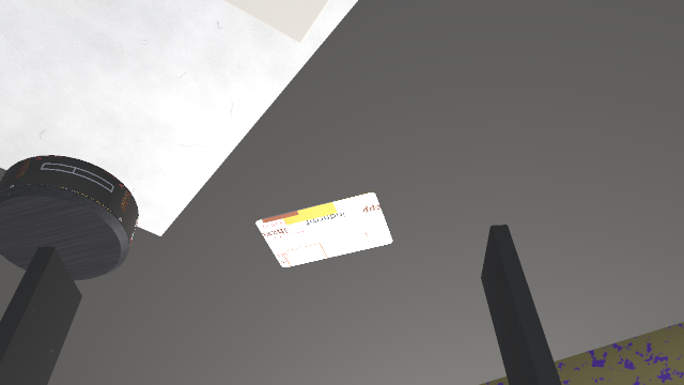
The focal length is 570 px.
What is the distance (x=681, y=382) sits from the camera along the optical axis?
18.62 inches

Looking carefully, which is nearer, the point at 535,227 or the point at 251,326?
the point at 535,227

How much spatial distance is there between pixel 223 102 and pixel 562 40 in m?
0.19

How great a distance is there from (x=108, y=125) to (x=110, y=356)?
0.858 feet

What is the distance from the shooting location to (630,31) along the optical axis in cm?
30.5

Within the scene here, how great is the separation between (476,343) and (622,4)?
32.1 cm

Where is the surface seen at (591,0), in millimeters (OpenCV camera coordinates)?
(128, -98, 292)

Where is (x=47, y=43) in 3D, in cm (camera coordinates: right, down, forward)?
(-15.3, -7.7, 29.5)

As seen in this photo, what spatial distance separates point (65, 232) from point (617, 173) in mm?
352

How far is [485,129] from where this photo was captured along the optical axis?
34.7cm

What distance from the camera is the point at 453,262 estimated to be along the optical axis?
0.43 metres

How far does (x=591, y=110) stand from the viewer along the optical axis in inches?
13.37

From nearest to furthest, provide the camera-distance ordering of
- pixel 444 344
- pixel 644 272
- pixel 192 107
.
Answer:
pixel 192 107
pixel 644 272
pixel 444 344

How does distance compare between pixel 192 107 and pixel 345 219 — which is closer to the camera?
pixel 192 107

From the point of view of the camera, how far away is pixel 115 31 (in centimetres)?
29.2

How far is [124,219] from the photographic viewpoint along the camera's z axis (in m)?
0.35

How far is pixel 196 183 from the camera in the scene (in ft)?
1.20
